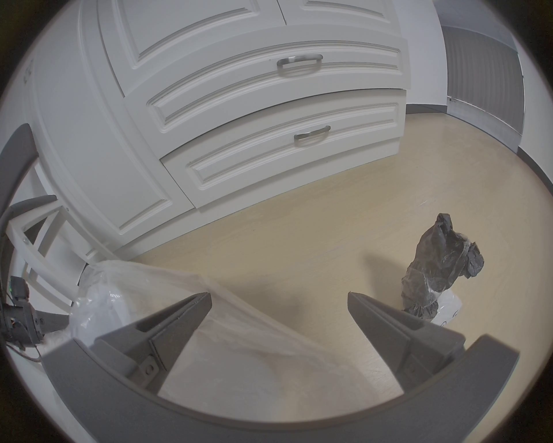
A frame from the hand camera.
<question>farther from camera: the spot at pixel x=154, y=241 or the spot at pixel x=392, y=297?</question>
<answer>The spot at pixel x=154, y=241</answer>
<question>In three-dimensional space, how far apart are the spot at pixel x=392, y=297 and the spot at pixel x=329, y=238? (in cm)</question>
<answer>17.9 cm</answer>
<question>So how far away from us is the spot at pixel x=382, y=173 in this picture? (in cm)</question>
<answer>42.9 cm</answer>
